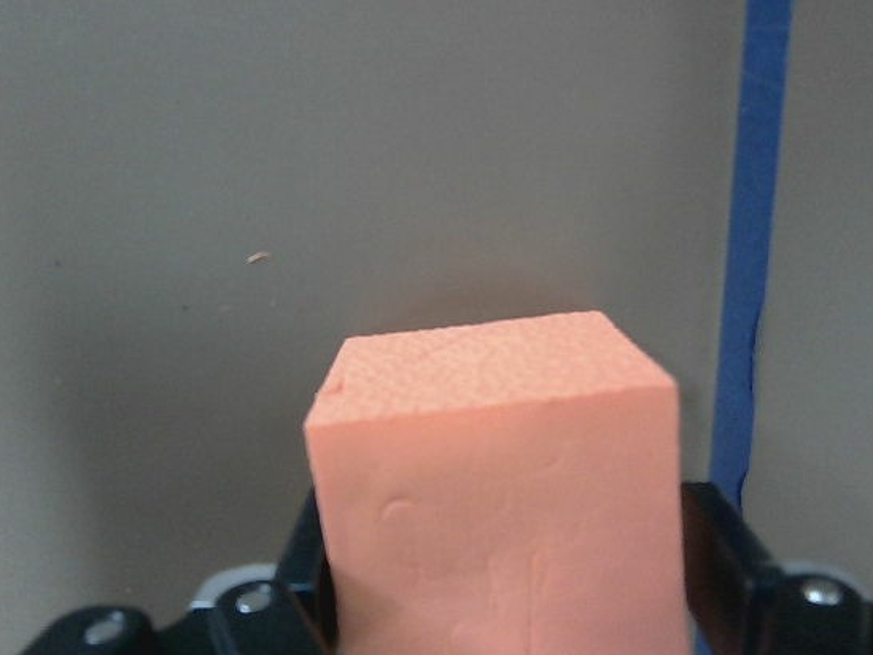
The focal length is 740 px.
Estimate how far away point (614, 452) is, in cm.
11.4
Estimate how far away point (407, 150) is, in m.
0.165
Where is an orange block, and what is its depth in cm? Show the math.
Location: (495, 461)
Edge pixels: (325, 534), (678, 515)
Size in the image = sqrt((678 - 325)^2 + (534 - 515)^2) = 354 px
Real size ≈ 5.6 cm
Depth = focal length * real size / size in the image = 740 * 5.6 / 354 = 11.7 cm
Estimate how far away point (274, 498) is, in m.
0.183
